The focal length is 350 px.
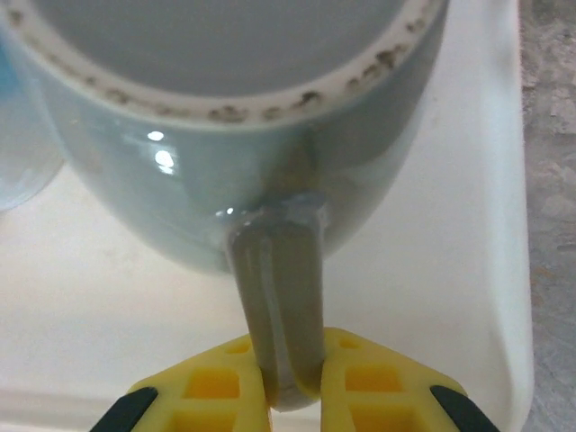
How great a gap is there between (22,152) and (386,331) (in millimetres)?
159

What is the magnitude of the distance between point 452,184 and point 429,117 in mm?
30

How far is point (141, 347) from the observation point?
0.481ft

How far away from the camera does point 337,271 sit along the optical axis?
0.141 m

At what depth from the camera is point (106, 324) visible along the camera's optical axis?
150 mm

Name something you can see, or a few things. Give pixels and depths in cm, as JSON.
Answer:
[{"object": "white tray", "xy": [468, 225], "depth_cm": 13.6}]

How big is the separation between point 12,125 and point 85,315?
0.081 metres

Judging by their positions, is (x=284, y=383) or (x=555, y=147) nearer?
(x=284, y=383)

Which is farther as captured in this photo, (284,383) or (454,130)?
(454,130)

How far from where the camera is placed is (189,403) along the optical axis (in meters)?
0.060

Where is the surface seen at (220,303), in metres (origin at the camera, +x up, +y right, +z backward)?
(-0.036, -0.028, -0.145)

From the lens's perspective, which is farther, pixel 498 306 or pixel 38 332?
pixel 38 332

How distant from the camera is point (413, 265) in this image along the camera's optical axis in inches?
5.41

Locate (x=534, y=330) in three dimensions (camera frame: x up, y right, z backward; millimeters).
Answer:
(-44, 93, -133)

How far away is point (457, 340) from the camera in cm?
13.1

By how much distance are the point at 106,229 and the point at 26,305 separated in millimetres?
49

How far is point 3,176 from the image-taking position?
0.138m

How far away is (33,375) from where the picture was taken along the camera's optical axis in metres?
0.150
